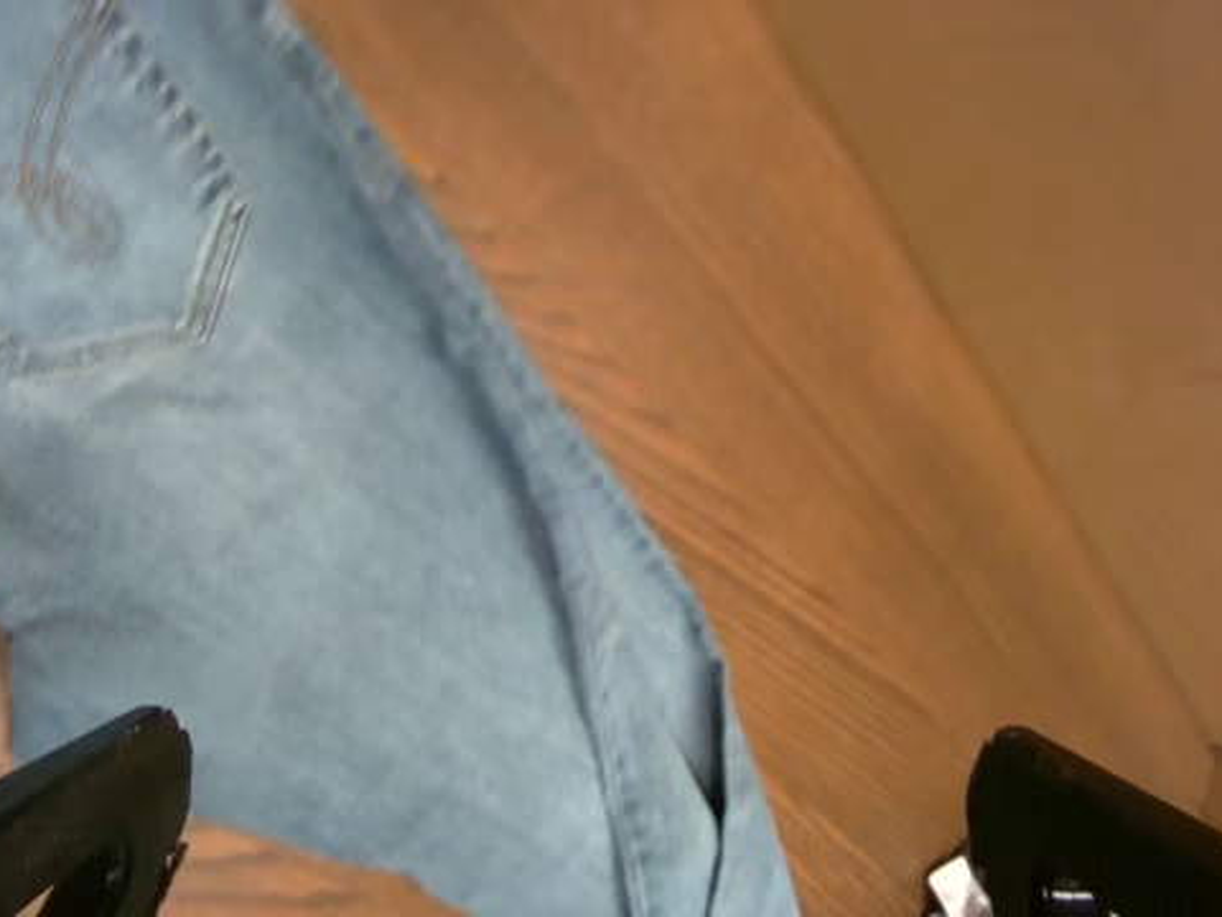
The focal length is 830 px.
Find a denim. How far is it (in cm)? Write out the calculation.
Location: (143, 340)
Endpoints: (11, 643), (495, 308)
Size in pixels = √((495 - 11)² + (643 - 308)²) = 589 px
Real size ≈ 23.9 cm
Depth = focal length × real size / size in pixels = 830 × 23.9 / 589 = 33.7 cm
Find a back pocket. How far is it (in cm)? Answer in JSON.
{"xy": [3, 182], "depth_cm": 28.8}
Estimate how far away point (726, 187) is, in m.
0.499
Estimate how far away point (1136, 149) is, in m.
0.474
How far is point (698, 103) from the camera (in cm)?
48.3
